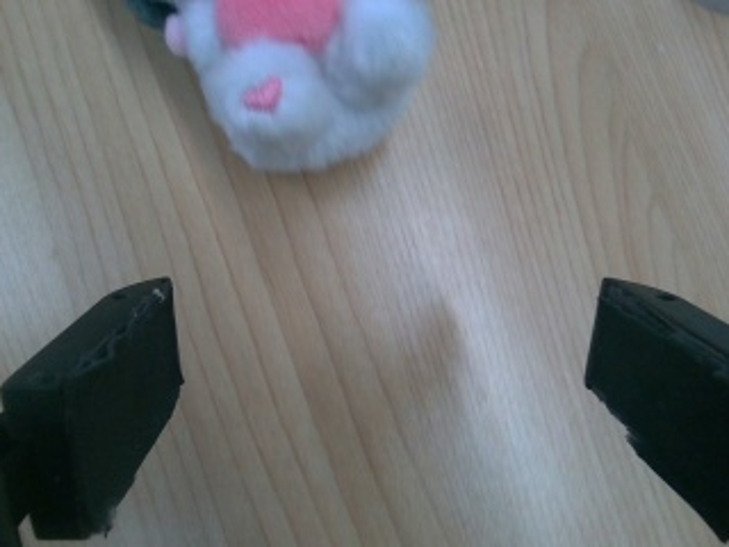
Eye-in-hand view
camera to the surface at (338,343) distance pls
Measure in millimetres.
Answer: 145 millimetres
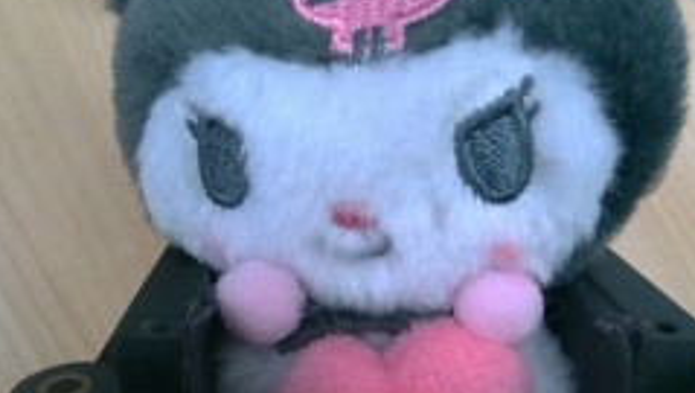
camera to the surface at (184,42) distance pls
Measure in millimetres.
Answer: 72 millimetres
